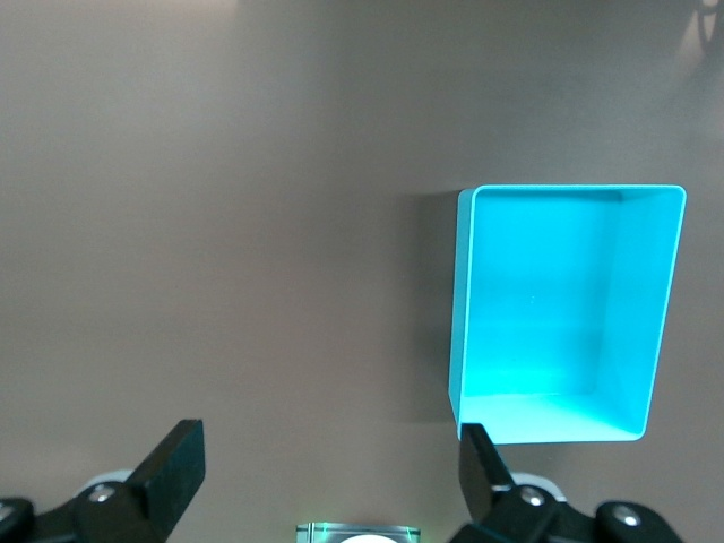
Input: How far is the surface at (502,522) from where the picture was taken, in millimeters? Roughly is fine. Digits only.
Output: 95
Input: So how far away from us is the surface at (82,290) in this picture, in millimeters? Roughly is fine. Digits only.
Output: 581
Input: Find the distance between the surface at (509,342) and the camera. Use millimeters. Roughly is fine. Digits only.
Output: 619
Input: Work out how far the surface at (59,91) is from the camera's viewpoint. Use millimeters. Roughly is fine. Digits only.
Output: 524
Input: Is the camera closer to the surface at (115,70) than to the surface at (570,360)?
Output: Yes.
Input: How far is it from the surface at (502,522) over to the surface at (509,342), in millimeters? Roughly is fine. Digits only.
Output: 554
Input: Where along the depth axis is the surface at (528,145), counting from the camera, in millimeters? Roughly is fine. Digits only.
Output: 556
